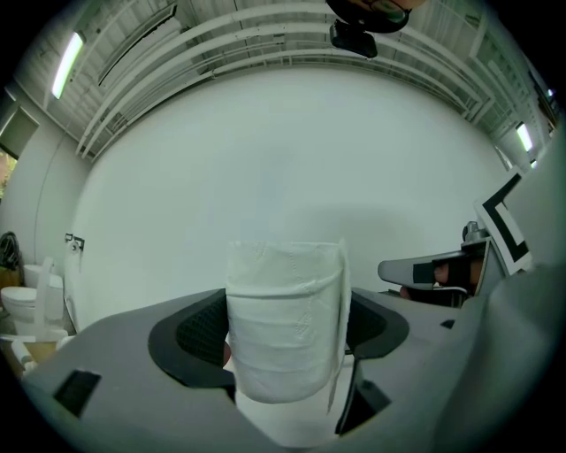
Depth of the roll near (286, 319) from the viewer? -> Approximately 8.8 cm.
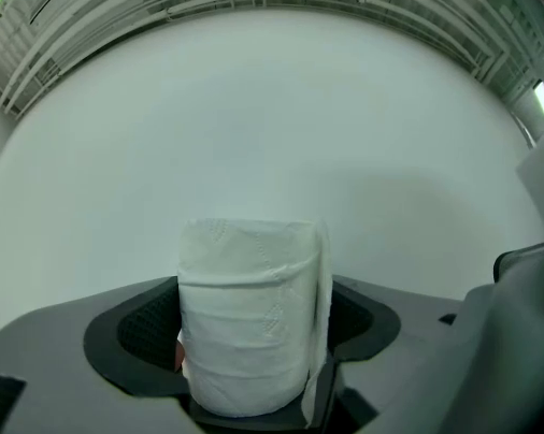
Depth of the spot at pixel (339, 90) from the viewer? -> Approximately 23.1 cm.
